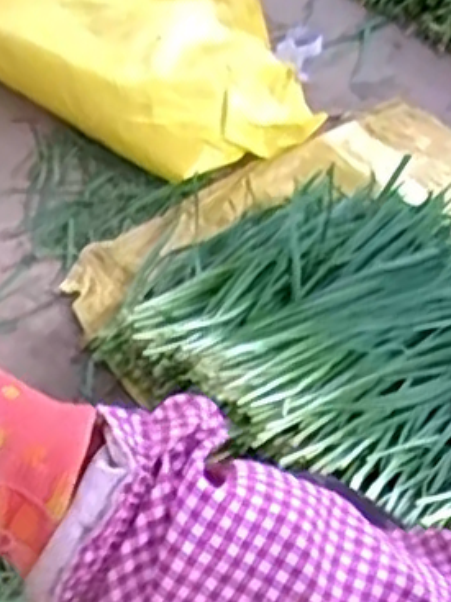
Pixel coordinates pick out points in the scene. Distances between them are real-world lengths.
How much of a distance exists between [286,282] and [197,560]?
60.6 cm

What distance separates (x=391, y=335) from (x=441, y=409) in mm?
76

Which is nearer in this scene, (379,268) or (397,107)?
(379,268)

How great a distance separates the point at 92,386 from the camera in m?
0.949

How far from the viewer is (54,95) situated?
1109 mm

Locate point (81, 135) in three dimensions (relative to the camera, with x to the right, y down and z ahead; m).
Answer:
(-0.170, -0.193, 1.153)

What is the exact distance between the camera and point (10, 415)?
293 millimetres

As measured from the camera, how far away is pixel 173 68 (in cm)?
110.7

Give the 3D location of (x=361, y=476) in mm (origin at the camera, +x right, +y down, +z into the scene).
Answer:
(106, 137, 756)

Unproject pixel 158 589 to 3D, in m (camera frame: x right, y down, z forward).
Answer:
(-0.021, 0.090, 0.293)

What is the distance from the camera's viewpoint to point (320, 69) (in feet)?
4.255

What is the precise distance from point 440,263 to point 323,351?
17.3cm

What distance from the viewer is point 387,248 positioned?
0.947 meters

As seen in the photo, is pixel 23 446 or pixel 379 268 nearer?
pixel 23 446

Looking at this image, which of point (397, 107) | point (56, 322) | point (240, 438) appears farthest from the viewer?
point (397, 107)

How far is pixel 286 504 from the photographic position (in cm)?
31.3

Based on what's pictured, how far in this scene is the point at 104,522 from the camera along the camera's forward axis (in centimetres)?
29.0

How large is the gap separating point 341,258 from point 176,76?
32.3cm

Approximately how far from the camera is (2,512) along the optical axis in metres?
0.296

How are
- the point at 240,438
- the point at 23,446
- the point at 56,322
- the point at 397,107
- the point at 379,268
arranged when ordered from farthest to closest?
1. the point at 397,107
2. the point at 56,322
3. the point at 379,268
4. the point at 240,438
5. the point at 23,446

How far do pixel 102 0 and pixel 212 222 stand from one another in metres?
0.322

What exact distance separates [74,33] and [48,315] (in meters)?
0.398
